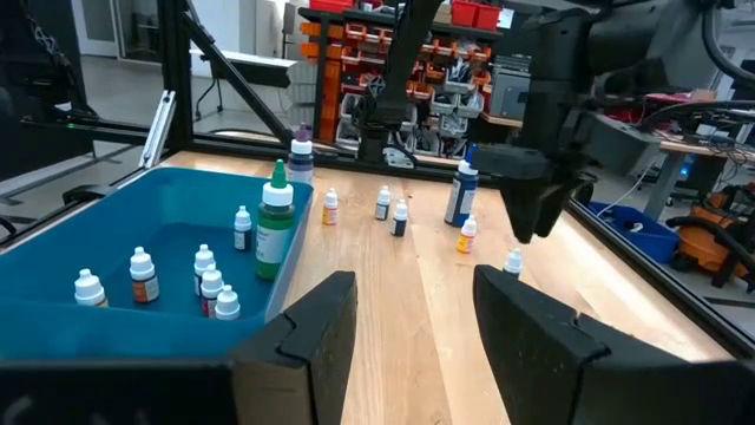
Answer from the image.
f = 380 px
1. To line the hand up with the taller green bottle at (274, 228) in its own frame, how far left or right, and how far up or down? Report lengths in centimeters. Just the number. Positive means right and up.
-10.8, -7.9
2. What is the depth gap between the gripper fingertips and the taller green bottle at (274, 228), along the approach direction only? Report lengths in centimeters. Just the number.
22.8
